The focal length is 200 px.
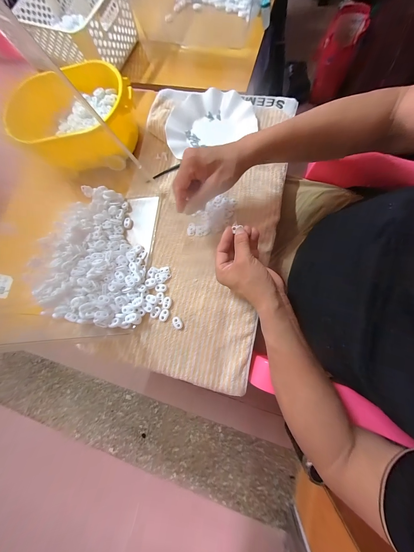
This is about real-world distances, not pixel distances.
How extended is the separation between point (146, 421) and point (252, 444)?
42.5 centimetres

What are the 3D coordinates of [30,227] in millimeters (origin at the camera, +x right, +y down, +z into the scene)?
(-396, -108, 446)

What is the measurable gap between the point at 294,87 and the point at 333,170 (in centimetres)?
104.5

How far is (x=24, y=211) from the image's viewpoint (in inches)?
17.09

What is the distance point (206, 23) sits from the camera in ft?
1.67

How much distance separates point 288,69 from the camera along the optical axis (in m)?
1.02

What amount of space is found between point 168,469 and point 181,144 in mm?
1066

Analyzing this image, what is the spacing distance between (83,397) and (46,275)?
2.657 feet

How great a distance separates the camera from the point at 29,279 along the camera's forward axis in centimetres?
32.5

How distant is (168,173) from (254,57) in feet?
1.13

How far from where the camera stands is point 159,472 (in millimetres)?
755

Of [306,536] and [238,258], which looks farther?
[306,536]

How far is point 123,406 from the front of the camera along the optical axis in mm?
828

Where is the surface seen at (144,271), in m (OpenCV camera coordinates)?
(-0.117, -0.009, 0.375)

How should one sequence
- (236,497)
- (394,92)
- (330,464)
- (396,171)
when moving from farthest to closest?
(236,497) → (396,171) → (394,92) → (330,464)

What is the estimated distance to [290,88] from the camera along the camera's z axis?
3.592 feet

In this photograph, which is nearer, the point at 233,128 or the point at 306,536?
the point at 233,128

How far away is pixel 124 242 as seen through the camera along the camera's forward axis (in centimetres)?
39.3

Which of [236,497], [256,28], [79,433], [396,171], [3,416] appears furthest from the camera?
[3,416]

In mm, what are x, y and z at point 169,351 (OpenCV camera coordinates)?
(-68, 136, 357)

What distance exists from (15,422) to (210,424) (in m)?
1.07

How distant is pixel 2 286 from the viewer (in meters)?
0.43

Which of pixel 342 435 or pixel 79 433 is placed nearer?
pixel 342 435
